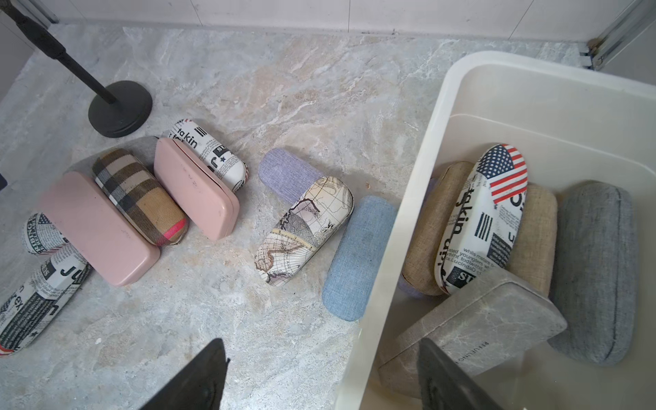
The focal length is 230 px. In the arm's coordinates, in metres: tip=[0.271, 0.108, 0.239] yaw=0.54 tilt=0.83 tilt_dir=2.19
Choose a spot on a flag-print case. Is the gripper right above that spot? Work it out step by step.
Flag-print case: pixel (487, 220)
Where the gripper would land: (333, 323)
Offset right in the picture ≈ 0.150 m
Offset up in the picture ≈ 0.090 m
Picture right, in the arm's axes = (cos(yaw), sin(yaw)) = (cos(0.54), sin(0.54)) = (0.858, 0.514)
Picture up, in the arm's axes = (-sin(yaw), cos(yaw)) = (-0.514, 0.858)
Move = offset right × picture right + offset up × picture up = 0.150 × (0.858, 0.514) + 0.090 × (-0.514, 0.858) = (0.082, 0.154) m
Target = tip + move = (0.271, 0.108) + (0.082, 0.154) = (0.353, 0.262) m
Distance to move = √(0.082² + 0.154²) = 0.174 m
Lined up (within 0.02 m)? 0.174 ≥ 0.02, so no
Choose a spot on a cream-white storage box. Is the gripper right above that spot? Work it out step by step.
Cream-white storage box: pixel (568, 107)
Where the gripper would land: (333, 323)
Offset right in the picture ≈ 0.213 m
Offset up in the picture ≈ 0.172 m
Picture right, in the arm's axes = (cos(yaw), sin(yaw)) = (cos(0.54), sin(0.54)) = (0.858, 0.514)
Picture up, in the arm's axes = (-sin(yaw), cos(yaw)) = (-0.514, 0.858)
Move = offset right × picture right + offset up × picture up = 0.213 × (0.858, 0.514) + 0.172 × (-0.514, 0.858) = (0.094, 0.257) m
Target = tip + move = (0.271, 0.108) + (0.094, 0.257) = (0.365, 0.365) m
Distance to move = √(0.094² + 0.257²) = 0.274 m
Lined up (within 0.02 m)? 0.274 ≥ 0.02, so no
